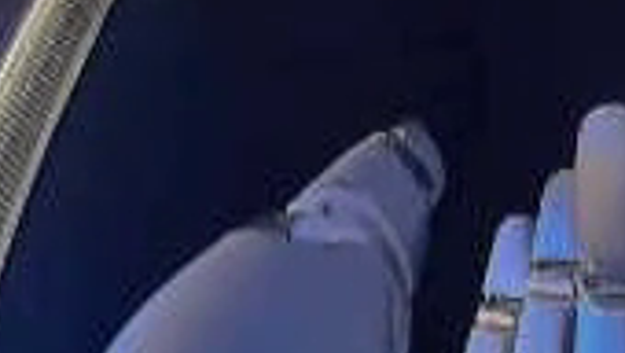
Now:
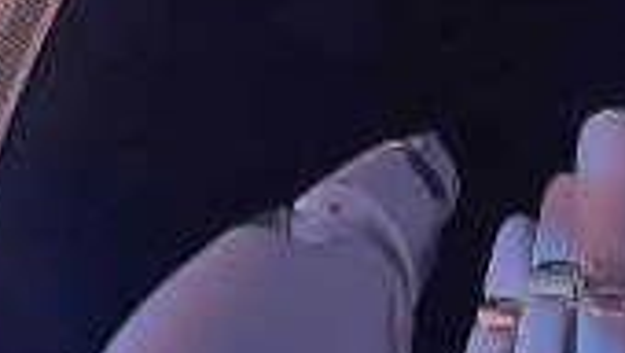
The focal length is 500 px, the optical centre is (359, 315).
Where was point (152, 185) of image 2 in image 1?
[180, 243]
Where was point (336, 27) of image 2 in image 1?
[362, 91]
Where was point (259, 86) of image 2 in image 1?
[286, 148]
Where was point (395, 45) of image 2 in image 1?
[421, 111]
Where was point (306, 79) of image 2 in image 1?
[333, 143]
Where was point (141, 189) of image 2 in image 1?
[169, 246]
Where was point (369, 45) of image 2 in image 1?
[395, 111]
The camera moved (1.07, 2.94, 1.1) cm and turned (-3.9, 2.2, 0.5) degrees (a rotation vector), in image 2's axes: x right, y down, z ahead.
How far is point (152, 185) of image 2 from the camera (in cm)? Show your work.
Match in image 1: (180, 243)
Lens distortion: too large to triangulate
Depth ≈ 93.1 cm
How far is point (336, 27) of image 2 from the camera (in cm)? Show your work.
Match in image 1: (362, 91)
Lens distortion: too large to triangulate
Depth ≈ 85.5 cm
